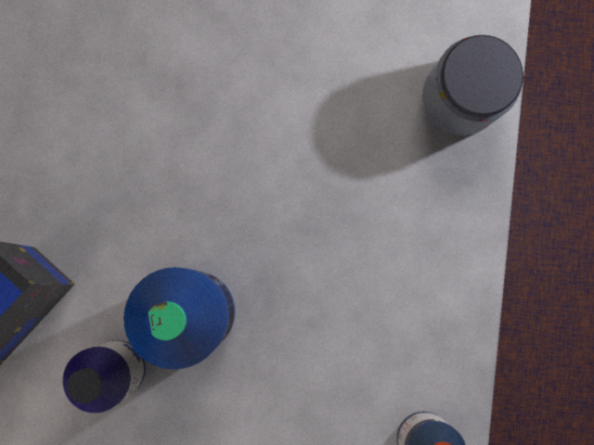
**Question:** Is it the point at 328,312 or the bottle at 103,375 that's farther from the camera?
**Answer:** The point at 328,312.

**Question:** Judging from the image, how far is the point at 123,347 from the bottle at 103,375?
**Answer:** 4.6 inches.

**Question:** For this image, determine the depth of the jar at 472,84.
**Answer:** 41.0 inches.

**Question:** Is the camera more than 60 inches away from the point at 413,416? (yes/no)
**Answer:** No.

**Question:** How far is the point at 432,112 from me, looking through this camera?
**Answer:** 44.4 inches.

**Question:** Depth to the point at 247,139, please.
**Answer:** 45.5 inches.

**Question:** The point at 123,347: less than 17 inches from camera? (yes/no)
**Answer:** No.

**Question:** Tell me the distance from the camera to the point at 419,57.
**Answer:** 45.9 inches.

